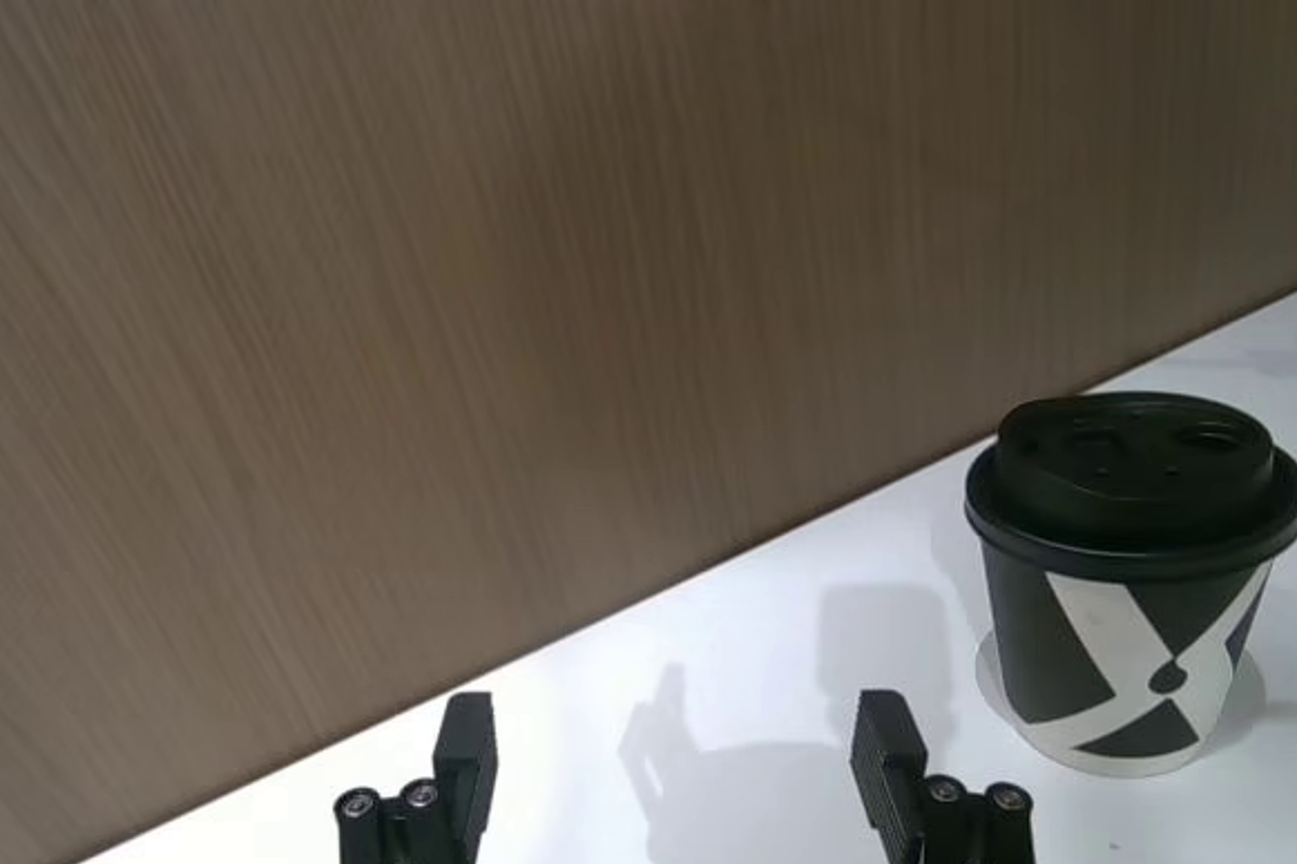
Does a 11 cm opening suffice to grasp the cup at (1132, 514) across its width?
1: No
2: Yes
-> 2
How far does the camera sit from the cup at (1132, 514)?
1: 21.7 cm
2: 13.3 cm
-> 1
